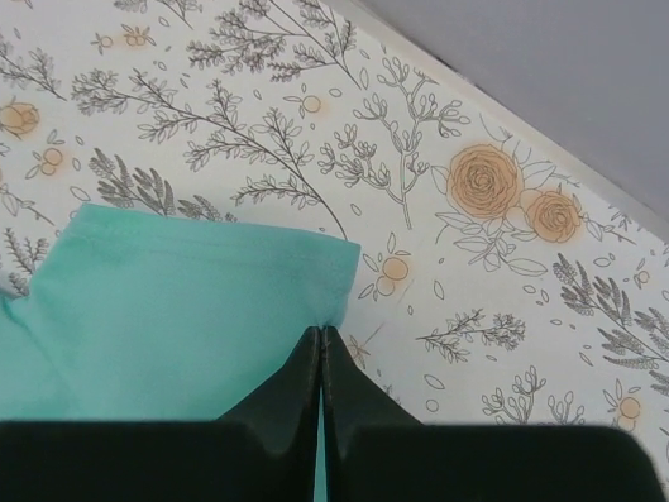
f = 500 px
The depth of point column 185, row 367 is 8.1 in.
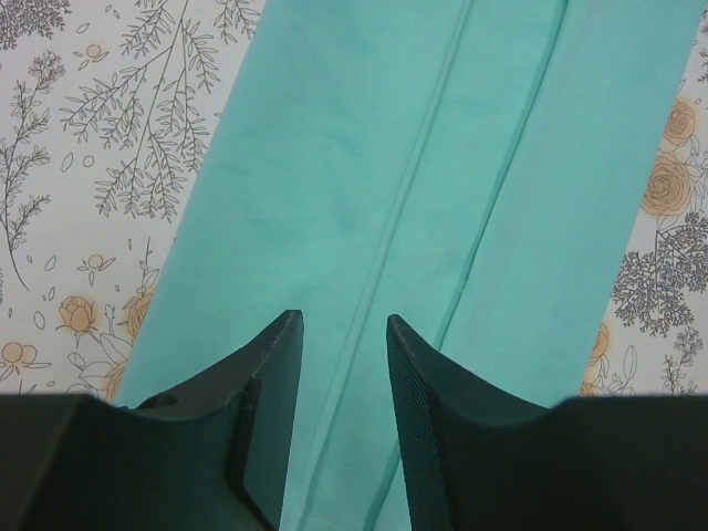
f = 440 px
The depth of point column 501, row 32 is 10.1 in.
